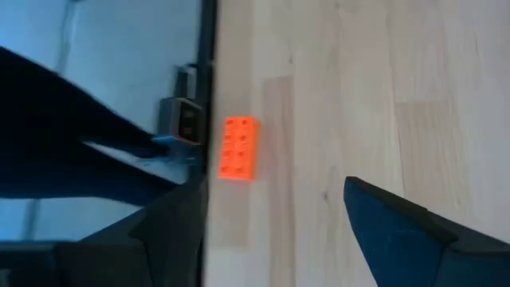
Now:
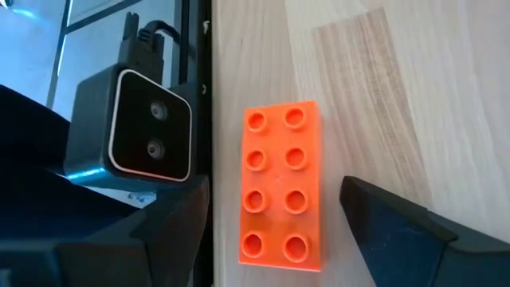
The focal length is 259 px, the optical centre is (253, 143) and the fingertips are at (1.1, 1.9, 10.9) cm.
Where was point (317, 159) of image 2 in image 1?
[252, 140]
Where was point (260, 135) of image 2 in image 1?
[231, 128]
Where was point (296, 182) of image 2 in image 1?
[242, 148]
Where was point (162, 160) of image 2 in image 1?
[191, 134]
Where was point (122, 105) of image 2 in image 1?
[179, 114]
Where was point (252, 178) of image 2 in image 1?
[226, 145]
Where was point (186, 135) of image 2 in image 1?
[200, 123]
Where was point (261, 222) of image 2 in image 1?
[228, 161]
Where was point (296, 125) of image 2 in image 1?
[245, 126]
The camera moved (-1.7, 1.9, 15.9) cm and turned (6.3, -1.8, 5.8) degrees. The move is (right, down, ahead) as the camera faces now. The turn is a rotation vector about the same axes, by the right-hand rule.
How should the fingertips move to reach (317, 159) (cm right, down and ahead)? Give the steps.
Same point in image 1: (252, 140)
Lens distortion: small
Without the rotation = (252, 140) rotated by (-6.3, 1.8, -5.8) degrees = (261, 168)
Disparity in x = 261 - 317 = -56 px
Pixels from centre = 261 - 253 = 8 px
Depth = (focal length * move right - pixels from centre * move ahead) / disparity = (259 * (-1.7) - 8 * 15.9) / (-56) = (-440.3 - 127.2) / (-56) = -567.5 / (-56) = 10.1 cm
Right of the camera = (x - centre x) * depth / focal length = (317 - 253) * 10.1 / 259 = 2.5 cm
Down from the camera = (y - centre y) * depth / focal length = (159 - 143) * 10.1 / 259 = 0.6 cm
Offset = (right, down, depth) - fingertips = (2.5, 0.6, 10.1) - (1.1, 1.9, 10.9) = (1.4, -1.3, -0.8) cm
Between the fingers? maybe
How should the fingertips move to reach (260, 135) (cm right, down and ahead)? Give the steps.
Same point in image 1: (231, 128)
Lens distortion: small
Without the rotation = (231, 128) rotated by (-6.3, 1.8, -5.8) degrees = (239, 158)
Disparity in y = 158 - 135 = 23 px
Pixels from centre = 158 - 143 = 15 px
Depth = (focal length * move down - pixels from centre * move ahead) / disparity = (259 * 1.9 - 15 * 15.9) / 23 = (492.1 - 238.5) / 23 = 253.6 / 23 = 11.0 cm
Right of the camera = (x - centre x) * depth / focal length = (260 - 253) * 11.0 / 259 = 0.3 cm
Down from the camera = (y - centre y) * depth / focal length = (135 - 143) * 11.0 / 259 = -0.3 cm
Offset = (right, down, depth) - fingertips = (0.3, -0.3, 11.0) - (1.1, 1.9, 10.9) = (-0.8, -2.2, 0.1) cm
Between the fingers? no
